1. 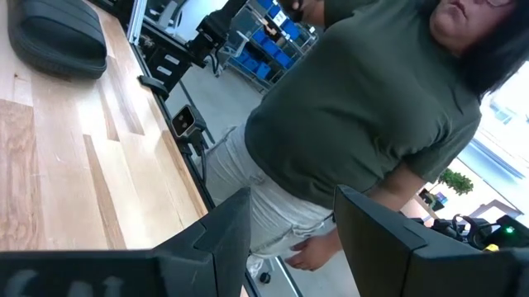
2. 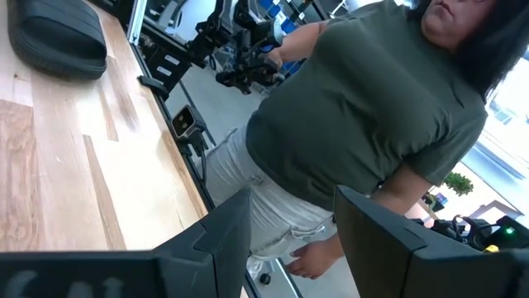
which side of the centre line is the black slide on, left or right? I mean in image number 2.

Left.

